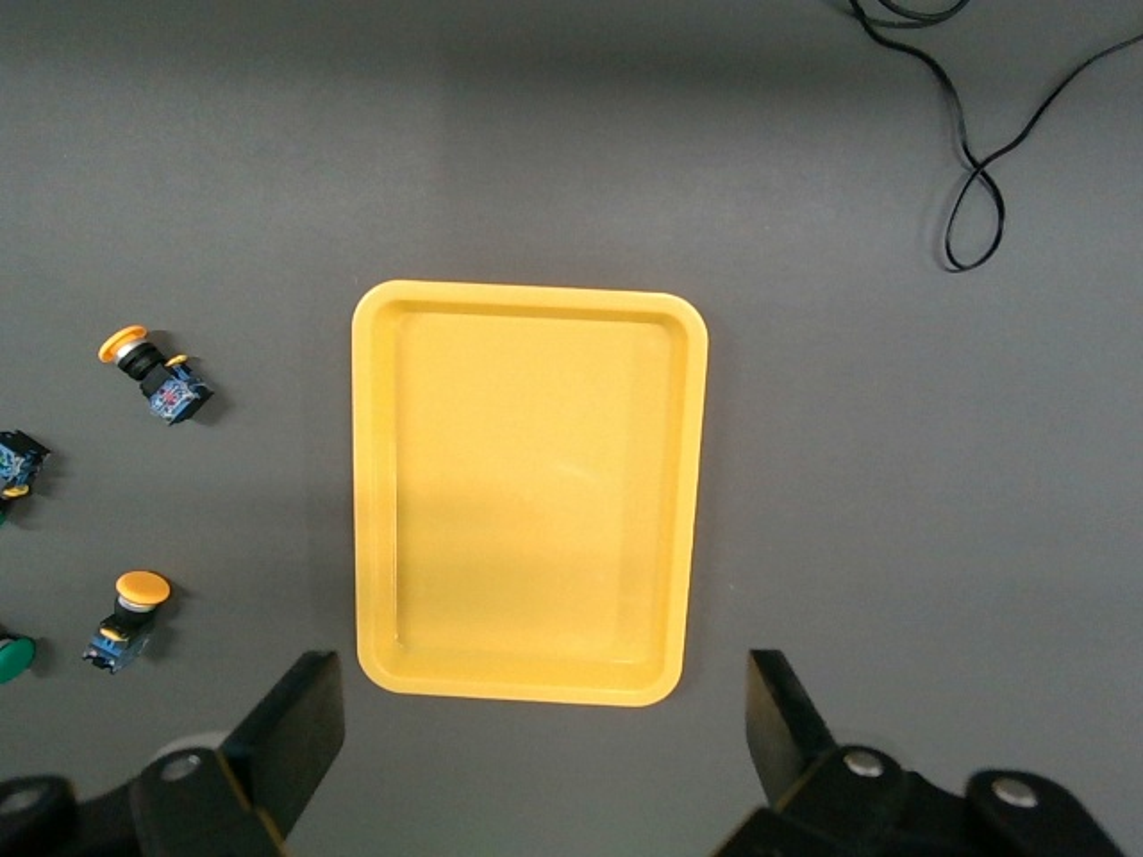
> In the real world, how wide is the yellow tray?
Best guess: 26 cm.
